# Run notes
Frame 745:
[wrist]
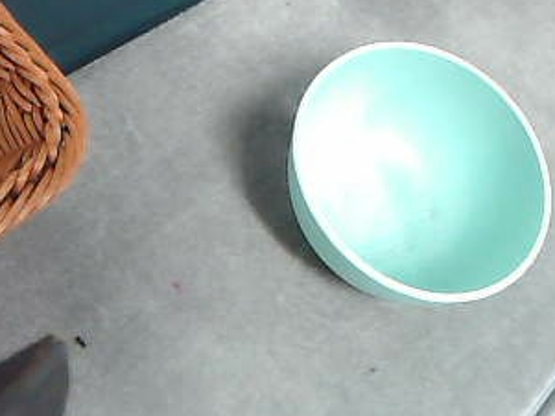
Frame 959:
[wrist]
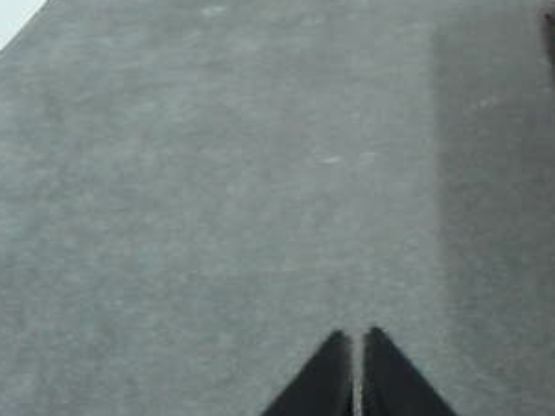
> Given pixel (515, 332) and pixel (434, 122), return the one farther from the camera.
Pixel (434, 122).
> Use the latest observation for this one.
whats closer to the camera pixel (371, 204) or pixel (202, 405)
Pixel (202, 405).
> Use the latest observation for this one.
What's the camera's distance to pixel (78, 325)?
32.0 cm.
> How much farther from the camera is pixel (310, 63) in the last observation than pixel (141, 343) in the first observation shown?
11.3 cm.
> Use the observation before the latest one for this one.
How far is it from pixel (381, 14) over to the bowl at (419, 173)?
9.5 cm.
